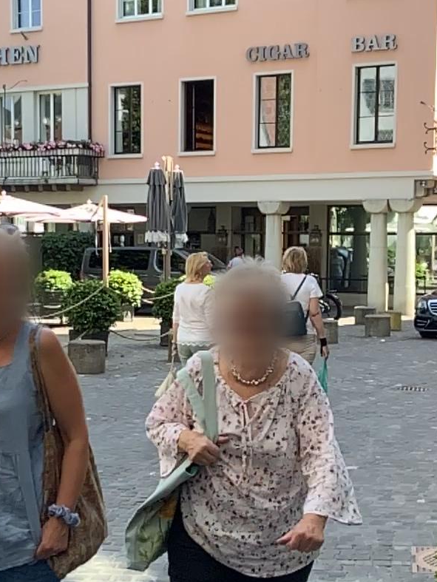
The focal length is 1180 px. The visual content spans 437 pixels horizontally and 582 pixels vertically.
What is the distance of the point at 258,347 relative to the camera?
334 centimetres

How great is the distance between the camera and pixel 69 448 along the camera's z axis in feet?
10.4

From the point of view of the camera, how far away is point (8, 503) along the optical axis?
307cm

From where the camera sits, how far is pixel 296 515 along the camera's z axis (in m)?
3.34

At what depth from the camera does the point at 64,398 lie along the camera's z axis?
10.6 ft
